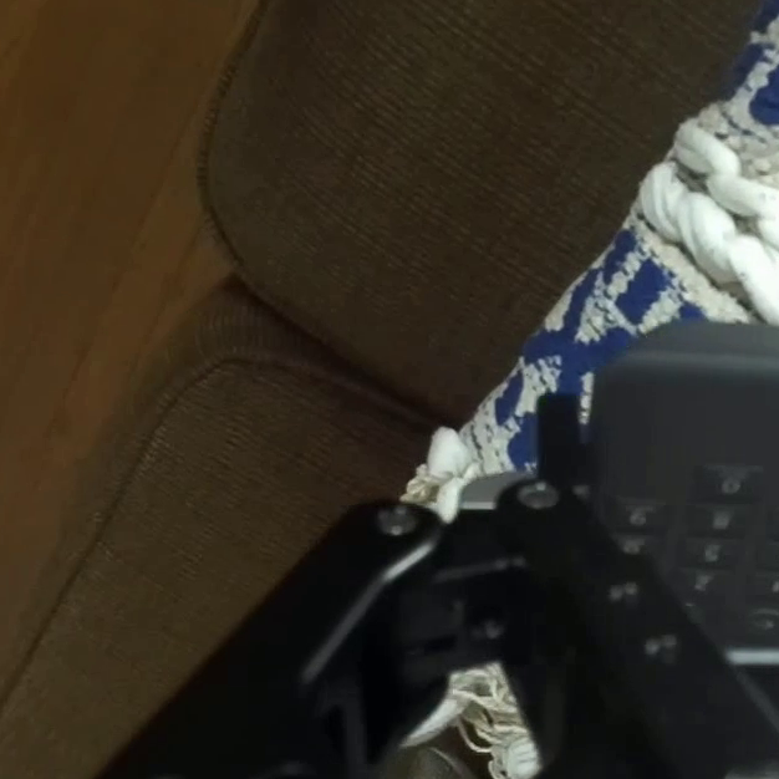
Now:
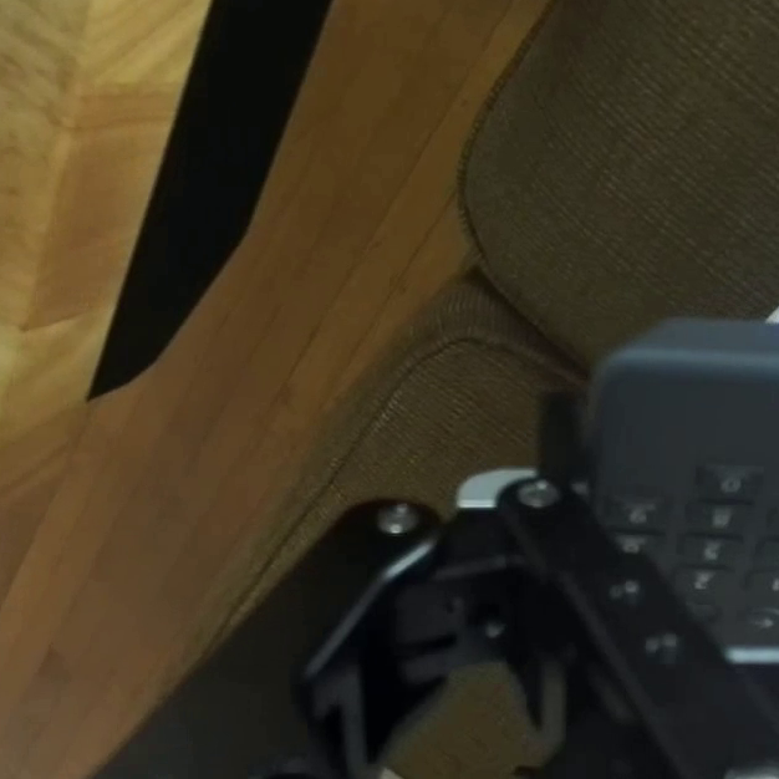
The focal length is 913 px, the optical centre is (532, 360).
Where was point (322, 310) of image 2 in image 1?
[90, 324]
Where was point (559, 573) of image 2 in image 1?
on the gripper
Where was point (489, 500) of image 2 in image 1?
on the gripper
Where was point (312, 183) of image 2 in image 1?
[56, 184]
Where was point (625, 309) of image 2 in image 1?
[404, 308]
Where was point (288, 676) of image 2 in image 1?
on the gripper
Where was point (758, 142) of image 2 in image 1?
[520, 116]
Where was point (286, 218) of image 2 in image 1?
[31, 226]
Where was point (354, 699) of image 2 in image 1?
on the gripper
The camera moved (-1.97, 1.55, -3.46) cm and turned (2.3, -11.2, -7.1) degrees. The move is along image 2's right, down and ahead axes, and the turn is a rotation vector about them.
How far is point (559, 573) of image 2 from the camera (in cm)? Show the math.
Same point in image 1: it moves with the camera, so can't triangulate
Estimated depth ≈ 10.1 cm
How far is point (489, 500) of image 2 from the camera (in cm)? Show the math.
Same point in image 1: it moves with the camera, so can't triangulate
Estimated depth ≈ 13.7 cm
